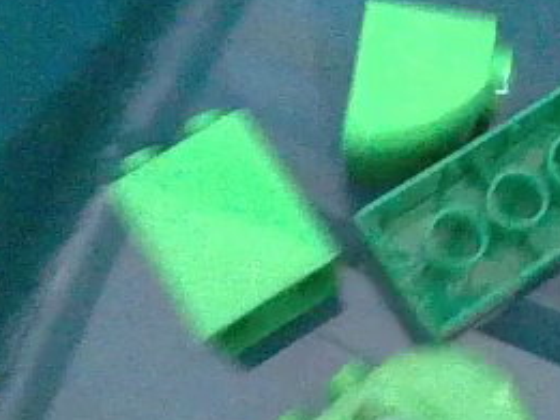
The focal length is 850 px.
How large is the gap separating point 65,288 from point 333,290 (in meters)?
0.07

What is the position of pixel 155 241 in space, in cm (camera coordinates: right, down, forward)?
(-2.5, 0.7, 17.6)

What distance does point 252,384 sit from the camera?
0.20 metres

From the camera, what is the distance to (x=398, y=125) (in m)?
0.18

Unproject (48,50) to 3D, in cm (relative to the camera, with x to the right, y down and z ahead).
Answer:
(-5.0, -3.4, 19.5)

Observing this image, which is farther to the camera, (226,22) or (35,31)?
(226,22)

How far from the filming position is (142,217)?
0.18 meters

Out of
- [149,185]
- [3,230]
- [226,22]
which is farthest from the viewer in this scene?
[226,22]

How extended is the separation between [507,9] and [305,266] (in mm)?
95

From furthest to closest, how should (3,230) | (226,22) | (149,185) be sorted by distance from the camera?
(226,22) → (3,230) → (149,185)

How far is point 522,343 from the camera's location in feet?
0.63

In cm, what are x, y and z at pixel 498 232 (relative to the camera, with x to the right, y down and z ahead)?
(4.8, 0.5, 18.3)

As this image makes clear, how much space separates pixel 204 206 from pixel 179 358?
0.141ft

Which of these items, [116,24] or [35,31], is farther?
[116,24]

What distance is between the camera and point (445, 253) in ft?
0.61

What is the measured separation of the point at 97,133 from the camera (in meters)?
0.22

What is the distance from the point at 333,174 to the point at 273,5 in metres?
0.05

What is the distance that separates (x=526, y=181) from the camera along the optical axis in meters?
0.18

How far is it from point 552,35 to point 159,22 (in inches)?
3.92

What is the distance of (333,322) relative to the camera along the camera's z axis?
19.8 centimetres

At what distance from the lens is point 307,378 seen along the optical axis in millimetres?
194

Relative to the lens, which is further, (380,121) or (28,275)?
(28,275)

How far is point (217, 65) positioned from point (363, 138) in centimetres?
5.5
